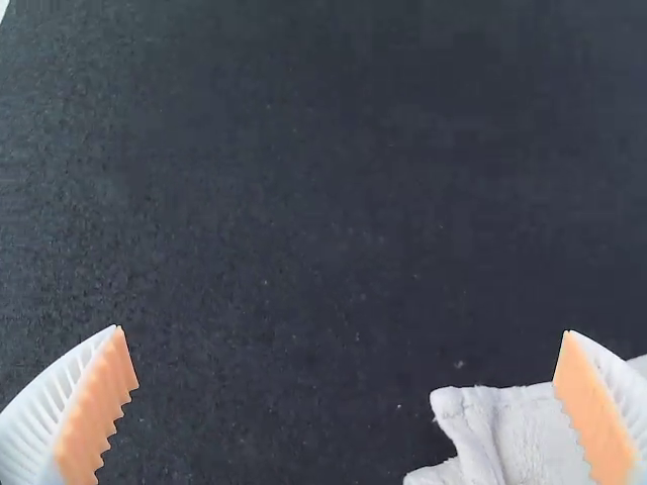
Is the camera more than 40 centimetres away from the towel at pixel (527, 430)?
no
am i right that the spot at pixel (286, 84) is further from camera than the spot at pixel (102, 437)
yes
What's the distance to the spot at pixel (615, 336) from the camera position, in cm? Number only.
26.7
